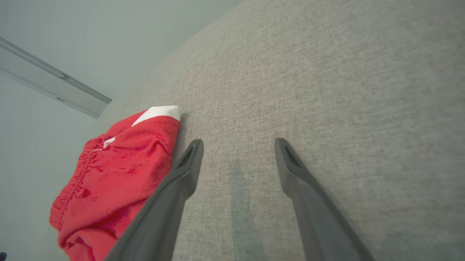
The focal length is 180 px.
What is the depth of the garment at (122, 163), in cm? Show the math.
Real span ≈ 16.4 cm
Edge pixels: (60, 247), (165, 106)
Span in pixels = √((165 − 60)² + (247 − 106)²) = 176 px
Depth = focal length × real span / span in pixels = 180 × 16.4 / 176 = 16.8 cm
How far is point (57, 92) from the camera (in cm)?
81.1
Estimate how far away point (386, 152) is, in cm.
7.6
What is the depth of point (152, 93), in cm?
27.8
